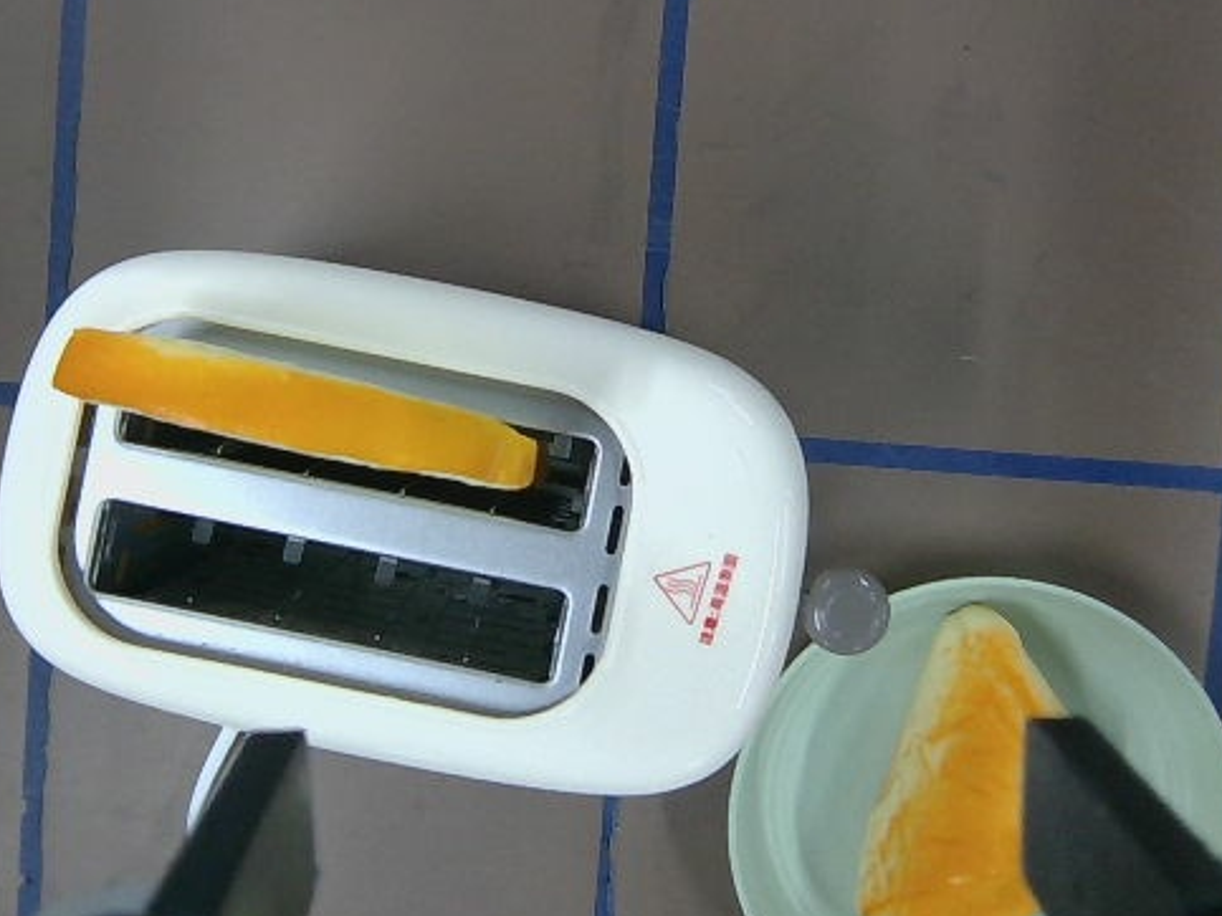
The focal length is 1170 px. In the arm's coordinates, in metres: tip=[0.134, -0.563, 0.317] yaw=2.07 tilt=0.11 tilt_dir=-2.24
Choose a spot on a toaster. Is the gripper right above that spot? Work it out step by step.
Toaster: pixel (580, 628)
Where the gripper would land: (645, 547)
Offset right in the image: about -0.018 m
Offset up in the image: about -0.022 m
Image right, in the arm's axes = (cos(yaw), sin(yaw)) = (cos(2.07), sin(2.07)) = (-0.479, 0.878)
Image up, in the arm's axes = (-sin(yaw), cos(yaw)) = (-0.878, -0.479)
Move = offset right * image right + offset up * image up = -0.018 * (-0.479, 0.878) + (-0.022) * (-0.878, -0.479) = (0.028, -0.005) m
New position = tip + move = (0.134, -0.563) + (0.028, -0.005) = (0.162, -0.568) m
Length of the move = sqrt(0.028^2 + (-0.005)^2) = 0.028 m
Lined up (within 0.02 m)? 0.028 >= 0.02, so no
